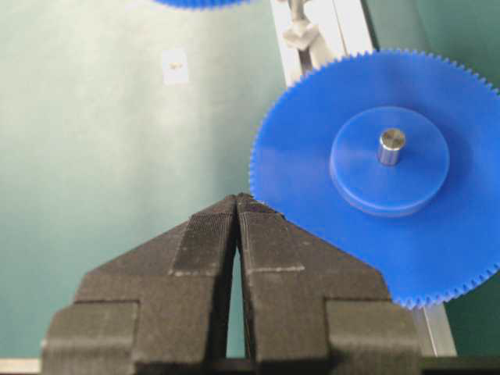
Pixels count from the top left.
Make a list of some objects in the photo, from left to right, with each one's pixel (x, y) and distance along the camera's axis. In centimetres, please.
1. metal rail: [344, 26]; 36.0 cm
2. blue plastic gear: [441, 251]; 24.7 cm

